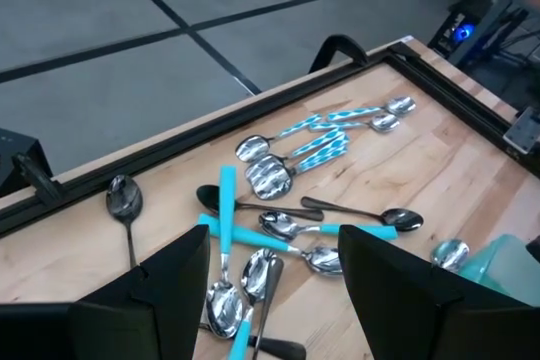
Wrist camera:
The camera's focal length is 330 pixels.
Operator: Report the distance the dark spoon located at (207, 193) lies ahead of the fingertips along the gripper's heading. A rough figure will do. Spell it out.
Robot: twenty-six centimetres
Operator: Is the dark spoon located at (207, 193) right of the gripper or left of it?
Robot: left
